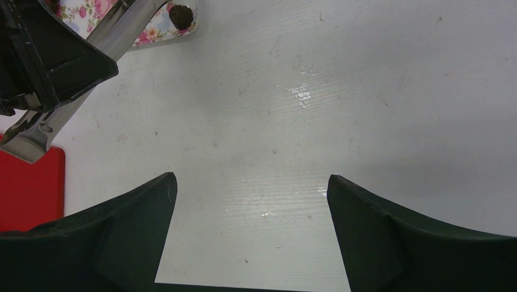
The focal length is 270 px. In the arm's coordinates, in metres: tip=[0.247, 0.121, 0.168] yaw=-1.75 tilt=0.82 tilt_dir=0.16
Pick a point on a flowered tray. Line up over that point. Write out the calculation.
Flowered tray: at (81, 13)
Spot straight below the gripper: (301, 146)
Error right in the picture: about -0.330 m
Error up in the picture: about 0.185 m
Picture right, in the arm's axes = (cos(yaw), sin(yaw)) = (cos(-1.75), sin(-1.75)) = (-0.178, -0.984)
Picture up, in the arm's axes = (-sin(yaw), cos(yaw)) = (0.984, -0.178)
Move = error right * picture right + error up * picture up = -0.330 * (-0.178, -0.984) + 0.185 * (0.984, -0.178) = (0.241, 0.292) m
Goal = tip + move = (0.247, 0.121) + (0.241, 0.292) = (0.488, 0.413) m
Distance to move = sqrt(0.241^2 + 0.292^2) = 0.379 m
Lined up before moving (within 0.02 m)? 0.379 >= 0.02, so no
